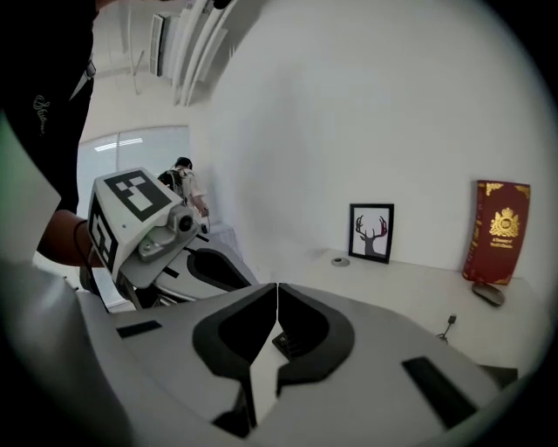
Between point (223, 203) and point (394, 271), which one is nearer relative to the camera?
point (394, 271)

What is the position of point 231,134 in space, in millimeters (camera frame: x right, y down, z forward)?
(-420, -764, 1002)

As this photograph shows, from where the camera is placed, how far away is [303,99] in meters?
0.461

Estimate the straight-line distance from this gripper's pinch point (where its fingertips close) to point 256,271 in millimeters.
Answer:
1117

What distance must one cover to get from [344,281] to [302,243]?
1.117 feet

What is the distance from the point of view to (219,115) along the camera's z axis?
114.4cm

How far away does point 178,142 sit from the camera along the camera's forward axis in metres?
1.423

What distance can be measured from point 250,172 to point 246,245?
0.650 metres

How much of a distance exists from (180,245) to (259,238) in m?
0.876

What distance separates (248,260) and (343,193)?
40.61 inches

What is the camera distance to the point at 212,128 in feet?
4.452

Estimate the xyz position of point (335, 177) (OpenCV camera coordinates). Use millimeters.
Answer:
(214, -165, 468)

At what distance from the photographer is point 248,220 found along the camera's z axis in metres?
1.038

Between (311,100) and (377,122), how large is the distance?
296 millimetres

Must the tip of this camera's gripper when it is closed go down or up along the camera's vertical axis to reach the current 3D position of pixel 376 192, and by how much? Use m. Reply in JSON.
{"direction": "up", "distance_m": 0.146}

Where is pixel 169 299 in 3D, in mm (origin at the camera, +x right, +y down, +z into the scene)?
(-80, 58, 71)

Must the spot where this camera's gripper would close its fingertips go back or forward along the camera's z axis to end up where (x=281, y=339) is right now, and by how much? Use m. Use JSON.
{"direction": "forward", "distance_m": 0.092}

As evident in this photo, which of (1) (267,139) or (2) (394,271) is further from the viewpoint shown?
(1) (267,139)

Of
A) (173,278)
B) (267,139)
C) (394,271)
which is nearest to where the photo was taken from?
(173,278)

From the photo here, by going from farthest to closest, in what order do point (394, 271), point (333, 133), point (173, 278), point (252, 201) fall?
1. point (252, 201)
2. point (333, 133)
3. point (394, 271)
4. point (173, 278)

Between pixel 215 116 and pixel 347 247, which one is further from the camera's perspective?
pixel 215 116

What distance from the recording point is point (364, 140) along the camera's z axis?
0.353 m

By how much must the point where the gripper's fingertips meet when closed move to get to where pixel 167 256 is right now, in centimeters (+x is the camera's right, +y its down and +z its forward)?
(-8.8, -2.3, -1.5)

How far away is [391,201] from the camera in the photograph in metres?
0.342

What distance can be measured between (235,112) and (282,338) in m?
1.370

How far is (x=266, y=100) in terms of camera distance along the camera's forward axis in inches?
24.43

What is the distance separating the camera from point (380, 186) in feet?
1.172
